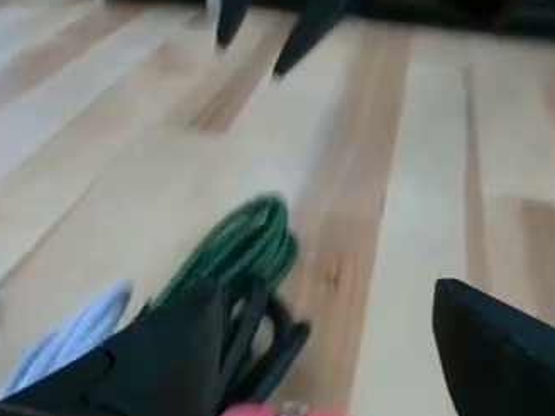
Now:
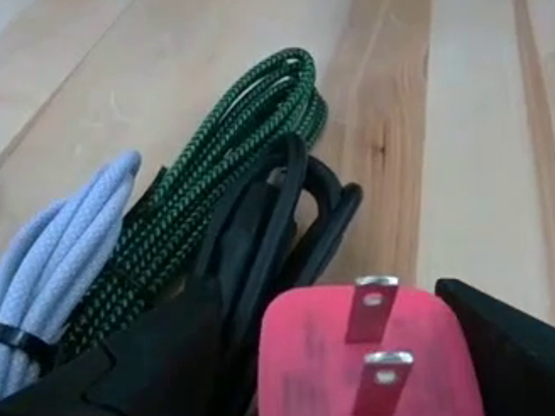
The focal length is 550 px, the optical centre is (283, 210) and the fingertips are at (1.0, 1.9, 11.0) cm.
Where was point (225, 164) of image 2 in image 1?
[207, 290]
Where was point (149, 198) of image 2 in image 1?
[137, 320]
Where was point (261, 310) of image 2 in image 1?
out of view
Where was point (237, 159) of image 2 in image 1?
[217, 286]
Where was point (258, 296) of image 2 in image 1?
[217, 405]
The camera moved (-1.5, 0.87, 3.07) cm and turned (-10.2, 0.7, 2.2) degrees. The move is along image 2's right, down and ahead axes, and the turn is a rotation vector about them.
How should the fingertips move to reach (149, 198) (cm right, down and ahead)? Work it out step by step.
Same point in image 1: (137, 320)
Lens distortion: small
Corrected for the turn = (137, 320) rotated by (10.2, -0.7, -2.2) degrees = (135, 226)
Disparity in y = 226 - 198 = 28 px
Pixels from centre = 226 - 210 = 16 px
Depth = (focal length * move down - pixels from centre * move ahead) / disparity = (550 * 0.87 - 16 * 3.07) / 28 = (478.5 - 49.12) / 28 = 429.38 / 28 = 15.3 cm
Right of the camera = (x - centre x) * depth / focal length = (149 - 283) * 15.3 / 550 = -3.7 cm
Down from the camera = (y - centre y) * depth / focal length = (198 - 210) * 15.3 / 550 = -0.3 cm
From the fingertips = (right, down, depth) - fingertips = (-3.7, -0.3, 15.3) - (1.0, 1.9, 11.0) = (-4.7, -2.2, 4.3) cm
Between the fingers? no
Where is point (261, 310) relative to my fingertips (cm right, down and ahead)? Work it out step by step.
Same point in image 1: out of view, so can't triangulate
Estimated depth: about 11.2 cm
Right of the camera = (x - centre x) * depth / focal length = (261 - 283) * 11.2 / 550 = -0.4 cm
Down from the camera = (y - centre y) * depth / focal length = (310 - 210) * 11.2 / 550 = 2.0 cm
From the fingertips = (right, down, depth) - fingertips = (-0.4, 2.0, 11.2) - (1.0, 1.9, 11.0) = (-1.4, 0.1, 0.2) cm
Between the fingers? yes
